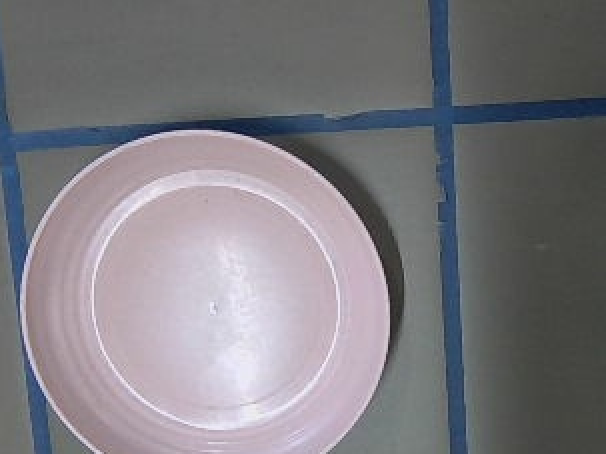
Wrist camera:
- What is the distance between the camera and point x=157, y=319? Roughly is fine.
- Somewhere near 21 inches.
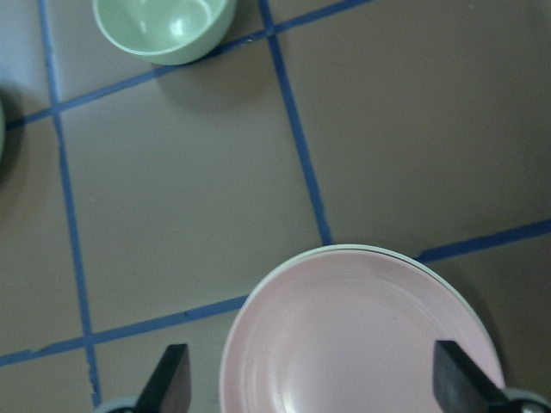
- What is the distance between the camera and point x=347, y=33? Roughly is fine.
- Somewhere near 15 inches.
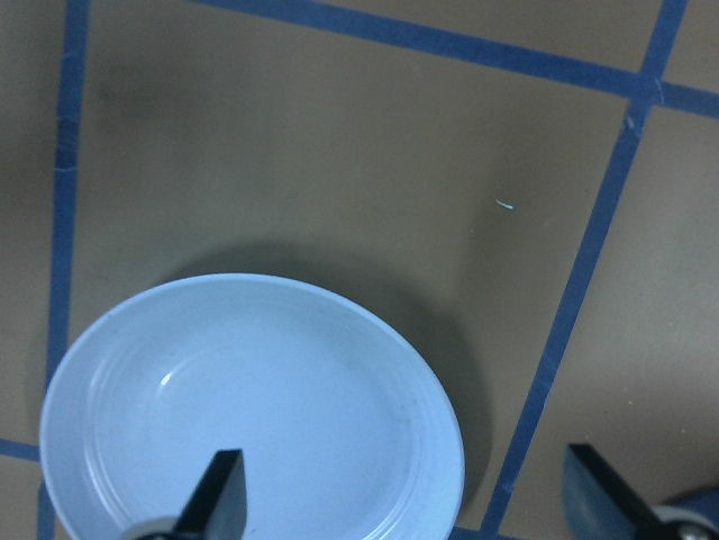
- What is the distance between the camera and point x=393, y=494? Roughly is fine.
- Somewhere near 11 inches.
